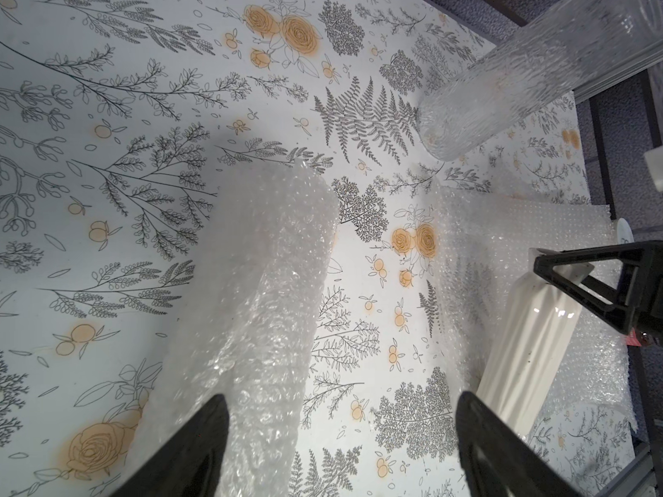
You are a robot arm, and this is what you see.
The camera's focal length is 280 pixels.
forward distance from the jaw tips along the gripper's pointing direction to the bubble wrap sheet located at column 490, row 226 (millimeters)	311
the vase located at column 584, row 35 position wrt fingertips (millimeters; use signs: + is left and down and forward)	-189, -128, 198
the bubble wrap sheet located at column 490, row 226 horizontal side vs hand	right
